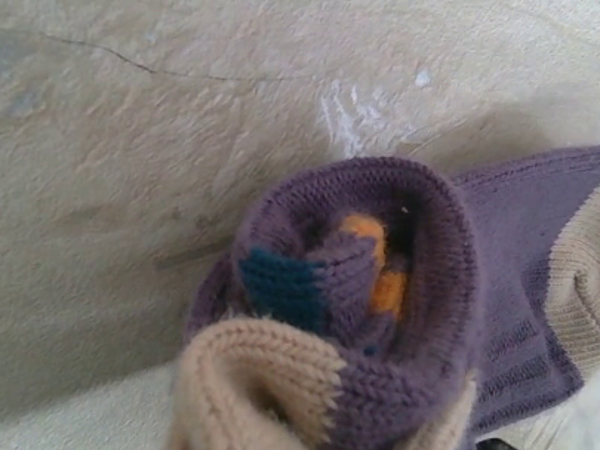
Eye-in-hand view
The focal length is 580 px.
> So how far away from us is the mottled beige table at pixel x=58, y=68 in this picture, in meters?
0.071 m
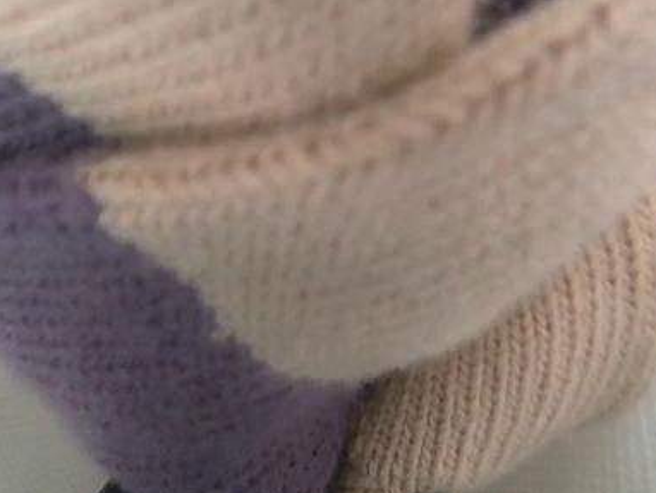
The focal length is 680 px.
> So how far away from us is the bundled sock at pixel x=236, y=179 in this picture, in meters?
0.055 m
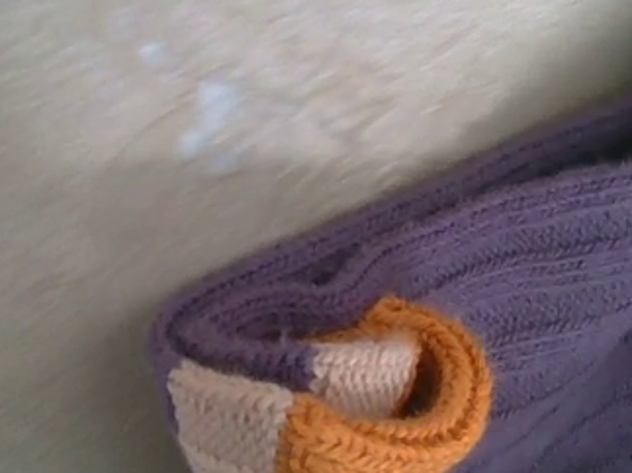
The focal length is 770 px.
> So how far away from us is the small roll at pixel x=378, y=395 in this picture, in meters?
0.085 m
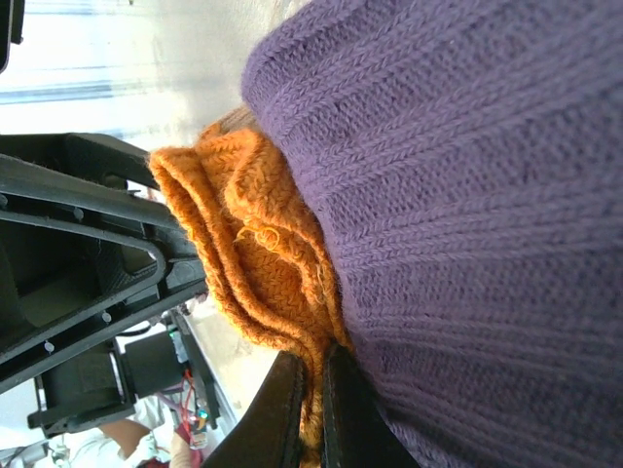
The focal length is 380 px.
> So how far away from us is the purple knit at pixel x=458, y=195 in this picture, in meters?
0.057 m
